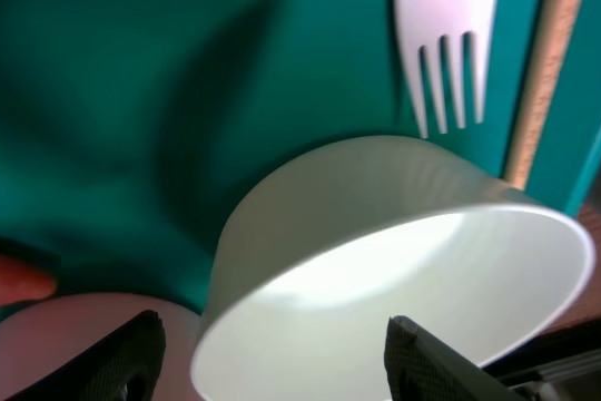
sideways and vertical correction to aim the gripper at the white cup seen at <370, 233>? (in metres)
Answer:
right 0.020 m; up 0.034 m
